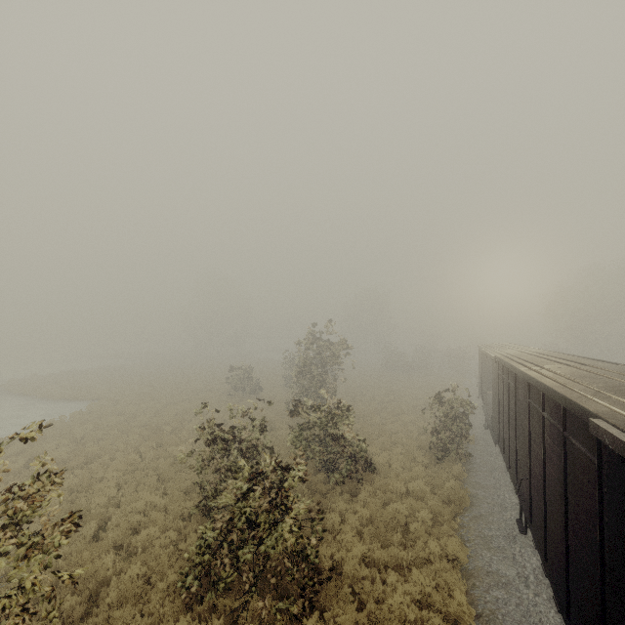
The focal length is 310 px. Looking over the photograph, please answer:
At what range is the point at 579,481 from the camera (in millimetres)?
4379

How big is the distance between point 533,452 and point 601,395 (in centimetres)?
318

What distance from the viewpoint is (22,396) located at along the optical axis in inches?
1077

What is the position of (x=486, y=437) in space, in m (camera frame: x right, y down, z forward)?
(9.71, 6.99, 17.41)

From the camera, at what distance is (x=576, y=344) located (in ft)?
113

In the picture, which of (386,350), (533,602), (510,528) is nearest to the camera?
(533,602)

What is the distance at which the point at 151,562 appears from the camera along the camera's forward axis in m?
8.13

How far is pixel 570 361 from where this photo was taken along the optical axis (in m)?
8.41

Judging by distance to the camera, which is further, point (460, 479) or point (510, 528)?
point (460, 479)

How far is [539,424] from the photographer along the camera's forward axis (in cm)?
650

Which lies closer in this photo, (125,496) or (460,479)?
(125,496)

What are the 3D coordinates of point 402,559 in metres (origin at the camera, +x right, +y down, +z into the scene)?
(2.51, 6.85, 8.68)

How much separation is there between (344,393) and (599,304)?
98.8 ft

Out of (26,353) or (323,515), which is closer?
(323,515)

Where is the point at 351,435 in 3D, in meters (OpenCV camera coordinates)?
(1.47, 4.68, 11.92)

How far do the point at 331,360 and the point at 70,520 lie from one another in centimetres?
1755

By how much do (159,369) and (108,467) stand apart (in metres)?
32.2

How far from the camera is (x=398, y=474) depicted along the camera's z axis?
13008mm

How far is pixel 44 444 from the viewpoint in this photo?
1591 centimetres

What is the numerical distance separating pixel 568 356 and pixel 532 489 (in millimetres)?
5056

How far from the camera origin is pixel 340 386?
113 ft

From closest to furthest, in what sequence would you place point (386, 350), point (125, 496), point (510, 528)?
point (510, 528) < point (125, 496) < point (386, 350)
